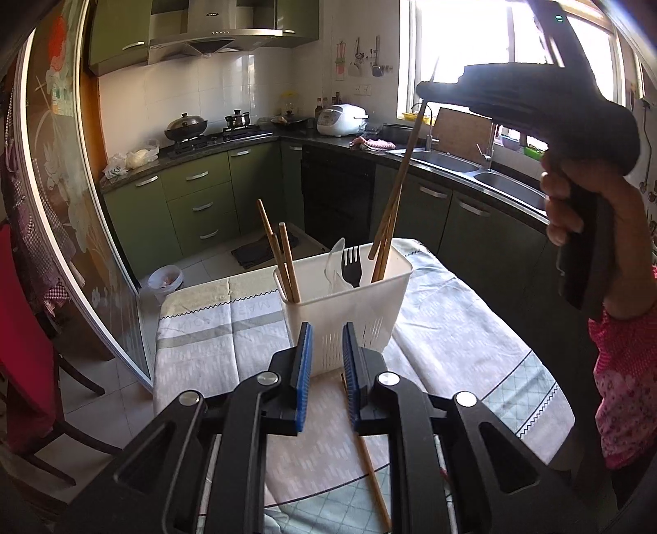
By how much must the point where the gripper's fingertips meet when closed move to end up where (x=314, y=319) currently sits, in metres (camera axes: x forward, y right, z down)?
(0.116, -0.012, 0.015)

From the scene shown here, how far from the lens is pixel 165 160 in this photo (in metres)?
1.26

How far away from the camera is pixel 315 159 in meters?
1.42

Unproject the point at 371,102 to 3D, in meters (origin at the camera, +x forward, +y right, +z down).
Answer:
(1.521, 0.324, -1.209)

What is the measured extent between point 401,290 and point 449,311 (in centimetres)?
21.5

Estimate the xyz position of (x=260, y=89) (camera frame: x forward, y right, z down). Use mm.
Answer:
(1781, -584, -1596)

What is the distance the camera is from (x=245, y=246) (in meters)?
1.89

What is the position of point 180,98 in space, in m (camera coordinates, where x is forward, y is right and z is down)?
(1.397, -1.152, -1.343)

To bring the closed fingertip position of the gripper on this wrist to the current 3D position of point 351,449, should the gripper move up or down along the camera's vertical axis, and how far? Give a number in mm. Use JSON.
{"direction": "down", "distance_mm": 182}

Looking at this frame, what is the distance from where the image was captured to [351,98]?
63.71 inches

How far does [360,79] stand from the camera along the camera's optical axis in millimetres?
1486

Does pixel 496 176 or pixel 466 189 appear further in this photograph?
pixel 496 176

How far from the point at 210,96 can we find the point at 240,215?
3.544 feet

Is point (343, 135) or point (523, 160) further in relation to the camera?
point (343, 135)

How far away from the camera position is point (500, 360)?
1.085 ft

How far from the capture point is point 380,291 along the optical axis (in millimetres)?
259

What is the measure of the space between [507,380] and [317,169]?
4.697 ft

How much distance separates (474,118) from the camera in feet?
3.42

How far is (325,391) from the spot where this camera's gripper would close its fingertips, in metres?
0.23

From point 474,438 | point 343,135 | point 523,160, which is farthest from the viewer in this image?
point 343,135

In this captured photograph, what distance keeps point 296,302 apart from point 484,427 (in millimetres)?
189

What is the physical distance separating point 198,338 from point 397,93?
69.32 inches

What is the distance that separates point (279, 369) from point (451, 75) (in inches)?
70.44

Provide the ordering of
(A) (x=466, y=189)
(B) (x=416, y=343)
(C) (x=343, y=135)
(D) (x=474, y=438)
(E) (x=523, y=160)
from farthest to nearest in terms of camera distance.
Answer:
(C) (x=343, y=135), (E) (x=523, y=160), (A) (x=466, y=189), (B) (x=416, y=343), (D) (x=474, y=438)

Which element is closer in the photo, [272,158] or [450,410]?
[450,410]

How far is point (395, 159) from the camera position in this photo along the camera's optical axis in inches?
39.44

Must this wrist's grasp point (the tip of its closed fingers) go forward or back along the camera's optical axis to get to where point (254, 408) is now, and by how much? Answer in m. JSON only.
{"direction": "back", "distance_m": 0.066}
